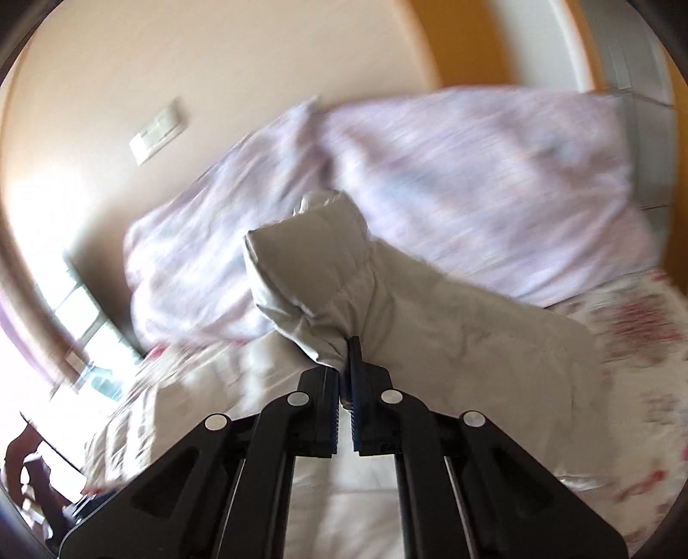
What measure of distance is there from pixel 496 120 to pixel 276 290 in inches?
13.24

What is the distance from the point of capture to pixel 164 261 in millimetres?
483

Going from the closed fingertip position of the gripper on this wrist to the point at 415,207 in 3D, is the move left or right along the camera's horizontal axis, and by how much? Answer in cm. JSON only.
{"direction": "right", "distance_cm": 8.9}

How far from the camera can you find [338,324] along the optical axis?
11.7 cm

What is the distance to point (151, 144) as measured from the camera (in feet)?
1.546

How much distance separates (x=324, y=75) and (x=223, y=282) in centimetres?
40.9

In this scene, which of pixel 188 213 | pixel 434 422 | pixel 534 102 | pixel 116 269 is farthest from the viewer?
pixel 116 269

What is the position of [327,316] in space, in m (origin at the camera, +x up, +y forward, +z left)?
(-0.016, 0.116, 0.007)

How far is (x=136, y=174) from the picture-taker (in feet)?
1.701

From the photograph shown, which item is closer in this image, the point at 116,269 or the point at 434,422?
the point at 434,422

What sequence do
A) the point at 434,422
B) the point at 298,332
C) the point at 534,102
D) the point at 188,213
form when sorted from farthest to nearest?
1. the point at 188,213
2. the point at 534,102
3. the point at 298,332
4. the point at 434,422

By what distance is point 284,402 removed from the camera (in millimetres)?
75

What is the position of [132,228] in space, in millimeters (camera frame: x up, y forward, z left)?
(124, 479, 500)

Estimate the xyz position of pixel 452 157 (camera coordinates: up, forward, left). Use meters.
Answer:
(0.151, 0.282, -0.134)

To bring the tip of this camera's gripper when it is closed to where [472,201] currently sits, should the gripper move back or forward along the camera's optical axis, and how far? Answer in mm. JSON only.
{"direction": "forward", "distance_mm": 155}

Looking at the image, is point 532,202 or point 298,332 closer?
point 298,332

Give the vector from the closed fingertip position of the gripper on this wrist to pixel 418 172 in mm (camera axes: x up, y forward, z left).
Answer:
(169, 170, -92)

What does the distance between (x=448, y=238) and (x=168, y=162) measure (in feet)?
2.063

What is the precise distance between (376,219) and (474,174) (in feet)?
0.464

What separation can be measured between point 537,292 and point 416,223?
19.3cm

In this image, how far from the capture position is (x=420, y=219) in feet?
1.049

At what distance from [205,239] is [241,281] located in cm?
11.5

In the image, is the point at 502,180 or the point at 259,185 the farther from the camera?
the point at 259,185

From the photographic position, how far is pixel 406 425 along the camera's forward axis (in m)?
0.065

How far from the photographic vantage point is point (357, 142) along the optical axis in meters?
0.322

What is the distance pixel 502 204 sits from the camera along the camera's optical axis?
0.895 feet

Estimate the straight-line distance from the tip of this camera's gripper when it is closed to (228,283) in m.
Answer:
0.345
